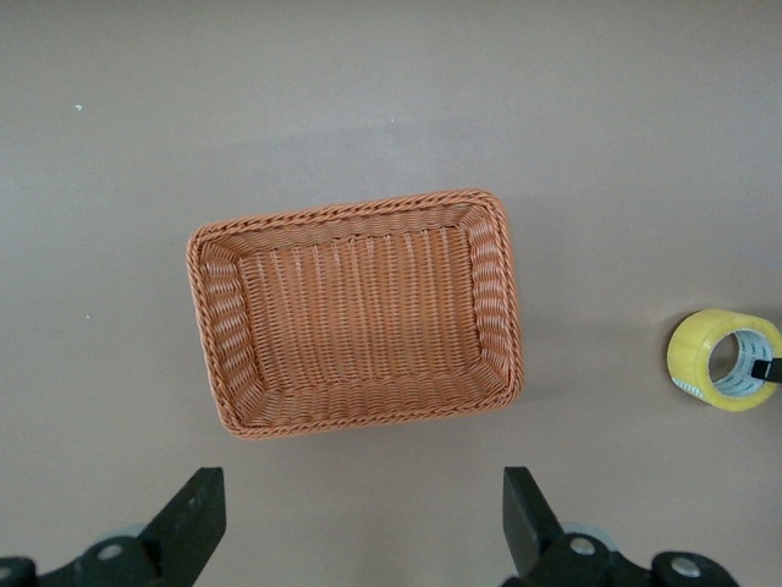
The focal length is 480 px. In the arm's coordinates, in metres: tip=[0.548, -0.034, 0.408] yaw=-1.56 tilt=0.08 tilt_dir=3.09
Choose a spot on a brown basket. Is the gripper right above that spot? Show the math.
Brown basket: pixel (368, 312)
Spot straight below the gripper: (387, 295)
Error right in the picture ~ -0.024 m
Error up in the picture ~ -0.020 m
Picture right, in the arm's axes = (cos(yaw), sin(yaw)) = (cos(-1.56), sin(-1.56)) = (0.011, -1.000)
Picture up, in the arm's axes = (-sin(yaw), cos(yaw)) = (1.000, 0.011)
Move = error right * picture right + error up * picture up = -0.024 * (0.011, -1.000) + (-0.020) * (1.000, 0.011) = (-0.020, 0.024) m
New position = tip + move = (0.548, -0.034) + (-0.020, 0.024) = (0.528, -0.010) m
Length of the move = sqrt((-0.020)**2 + 0.024**2) = 0.031 m
Lined up (within 0.02 m)? 0.031 >= 0.02, so no
